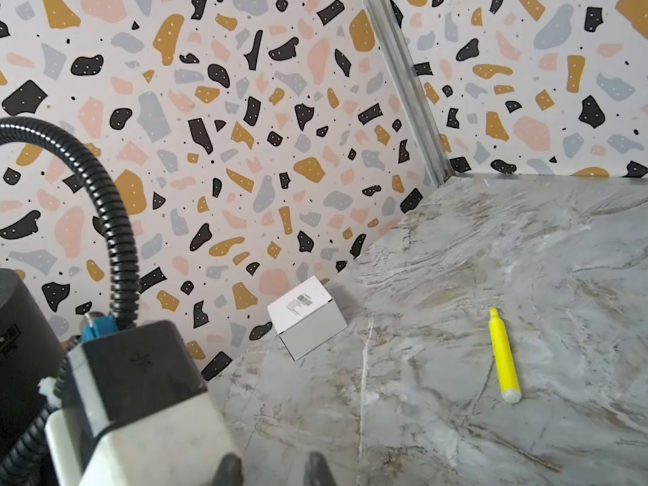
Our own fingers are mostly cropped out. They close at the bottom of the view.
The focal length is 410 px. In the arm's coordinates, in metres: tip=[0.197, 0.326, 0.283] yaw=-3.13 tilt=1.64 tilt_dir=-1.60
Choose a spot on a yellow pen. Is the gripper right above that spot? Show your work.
Yellow pen: at (509, 383)
Going straight down, the gripper lands: below the picture
Offset right in the picture ≈ 0.113 m
Offset up in the picture ≈ 0.238 m
Picture right, in the arm's axes = (cos(yaw), sin(yaw)) = (cos(-3.13), sin(-3.13)) = (-1.000, -0.012)
Picture up, in the arm's axes = (-sin(yaw), cos(yaw)) = (0.012, -1.000)
Move = offset right × picture right + offset up × picture up = 0.113 × (-1.000, -0.012) + 0.238 × (0.012, -1.000) = (-0.110, -0.239) m
New position = tip + move = (0.197, 0.326) + (-0.110, -0.239) = (0.087, 0.087) m
Length of the move = √((-0.110)² + (-0.239)²) = 0.263 m
Lined up (within 0.02 m)? 0.263 ≥ 0.02, so no
